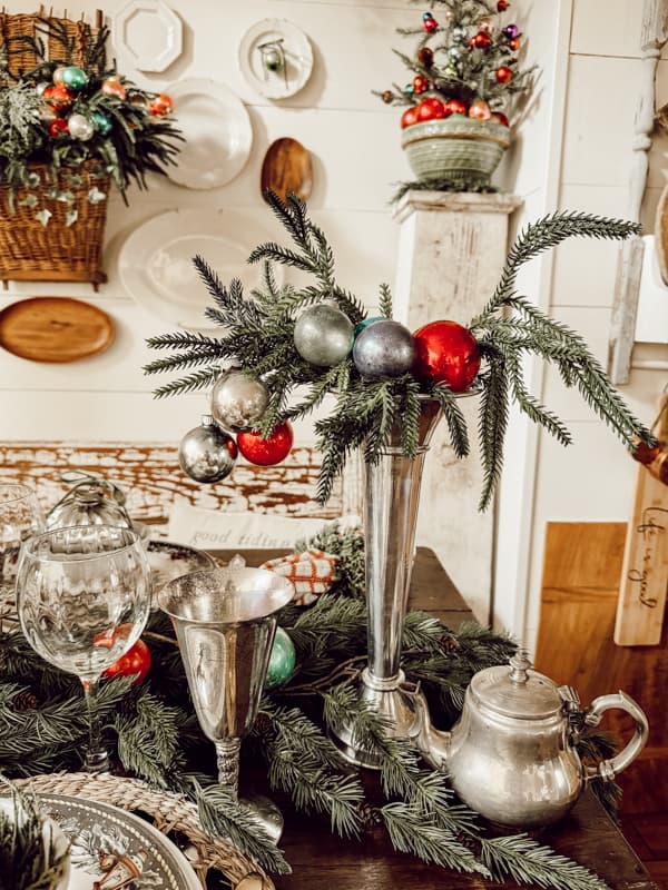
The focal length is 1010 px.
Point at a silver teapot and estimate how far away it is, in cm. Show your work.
Position in the image: (520, 743)
Edges: (415, 743), (645, 741)
Size in pixels = sqrt((645 - 415)^2 + (743 - 741)^2) = 230 px
Real size ≈ 16.9 cm
Distance from the camera = focal length * real size / size in pixels = 1010 * 16.9 / 230 = 74.2 cm
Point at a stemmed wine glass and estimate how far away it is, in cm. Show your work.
Position in the image: (84, 605)
Edges: (81, 525), (90, 770)
Size in pixels = sqrt((90 - 81)^2 + (770 - 525)^2) = 245 px
Real size ≈ 18.2 cm
Distance from the camera = focal length * real size / size in pixels = 1010 * 18.2 / 245 = 75.0 cm
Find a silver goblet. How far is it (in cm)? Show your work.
Position in the image: (227, 659)
Edges: (218, 570), (269, 834)
Size in pixels = sqrt((269 - 218)^2 + (834 - 570)^2) = 269 px
Real size ≈ 19.5 cm
Distance from the camera = focal length * real size / size in pixels = 1010 * 19.5 / 269 = 73.2 cm
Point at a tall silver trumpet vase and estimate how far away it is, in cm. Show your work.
Position in the image: (389, 581)
Edges: (372, 768), (425, 397)
Size in pixels = sqrt((425 - 372)^2 + (768 - 397)^2) = 375 px
Real size ≈ 31.0 cm
Distance from the camera = focal length * real size / size in pixels = 1010 * 31.0 / 375 = 83.5 cm
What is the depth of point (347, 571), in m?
1.185
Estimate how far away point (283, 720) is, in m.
0.823
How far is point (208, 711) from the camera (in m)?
0.729
